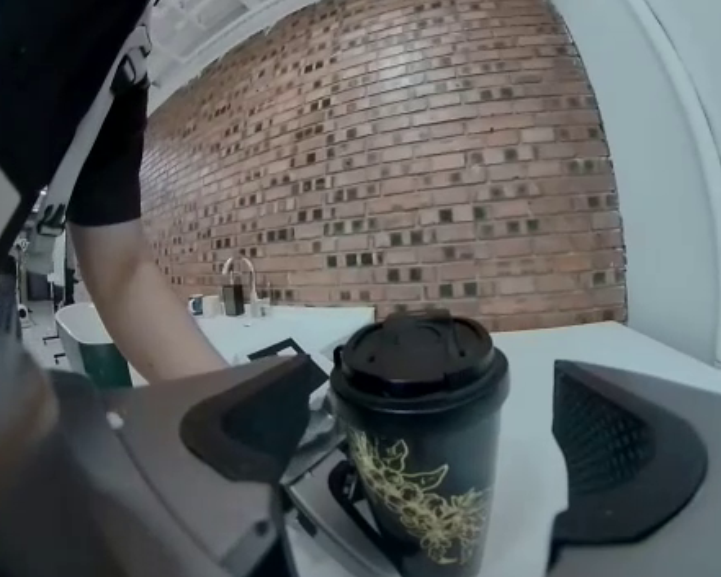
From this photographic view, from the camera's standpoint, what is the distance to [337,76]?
84.0 centimetres

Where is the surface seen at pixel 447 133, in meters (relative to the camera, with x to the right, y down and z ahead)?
(0.268, -0.511, 0.677)

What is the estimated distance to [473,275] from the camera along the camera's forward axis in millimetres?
706

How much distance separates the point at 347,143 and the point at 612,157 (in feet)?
3.08

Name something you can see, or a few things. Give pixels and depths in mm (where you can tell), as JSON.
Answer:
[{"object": "brick wall", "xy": [389, 159], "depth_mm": 780}, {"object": "black lid", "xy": [417, 358]}, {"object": "bottle", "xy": [420, 502]}]

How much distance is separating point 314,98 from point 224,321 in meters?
1.01

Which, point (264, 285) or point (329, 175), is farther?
point (264, 285)

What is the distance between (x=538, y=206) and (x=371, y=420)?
2.519ft

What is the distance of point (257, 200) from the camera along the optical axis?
108.3 centimetres

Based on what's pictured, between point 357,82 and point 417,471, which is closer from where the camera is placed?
point 417,471

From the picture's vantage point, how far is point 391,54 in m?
0.72

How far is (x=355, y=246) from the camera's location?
2.877 ft

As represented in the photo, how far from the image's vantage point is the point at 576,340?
1.561 feet

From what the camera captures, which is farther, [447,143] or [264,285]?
[264,285]

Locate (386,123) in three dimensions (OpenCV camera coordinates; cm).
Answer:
(7.0, -58.9, 76.9)

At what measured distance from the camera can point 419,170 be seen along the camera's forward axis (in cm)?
73.8

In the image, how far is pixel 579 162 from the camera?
49.7 cm

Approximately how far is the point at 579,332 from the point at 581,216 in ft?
1.15
